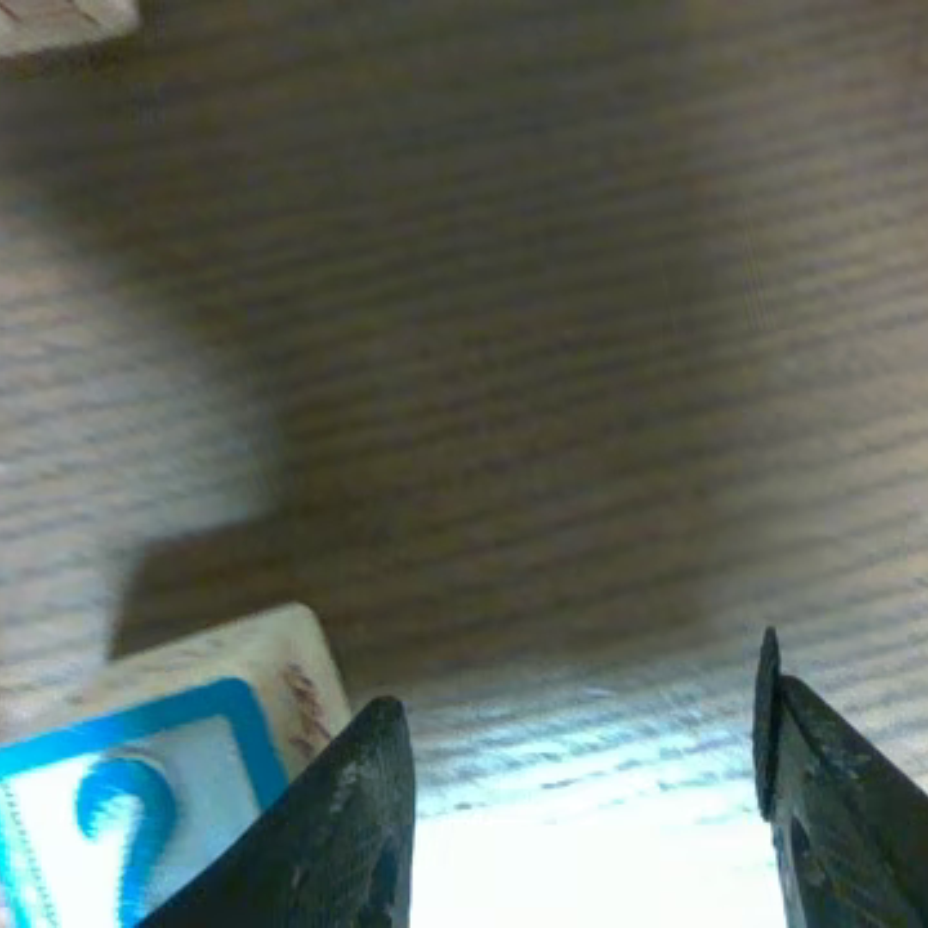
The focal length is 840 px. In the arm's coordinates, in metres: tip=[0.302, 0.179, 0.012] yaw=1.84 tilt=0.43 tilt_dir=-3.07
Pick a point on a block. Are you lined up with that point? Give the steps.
Block: at (155, 761)
Where the gripper would land: (554, 707)
Gap right in the image ≈ -0.042 m
Gap up in the image ≈ 0.004 m
Image right, in the arm's axes = (cos(yaw), sin(yaw)) = (cos(1.84), sin(1.84)) = (-0.266, 0.964)
Image up, in the arm's axes = (-sin(yaw), cos(yaw)) = (-0.964, -0.266)
Move = gap right × image right + gap up × image up = -0.042 × (-0.266, 0.964) + 0.004 × (-0.964, -0.266) = (0.007, -0.042) m
New position = tip + move = (0.302, 0.179) + (0.007, -0.042) = (0.309, 0.137) m
Length of the move = √(0.007² + (-0.042)²) = 0.043 m
Lined up (within 0.02 m)? 0.043 ≥ 0.02, so no
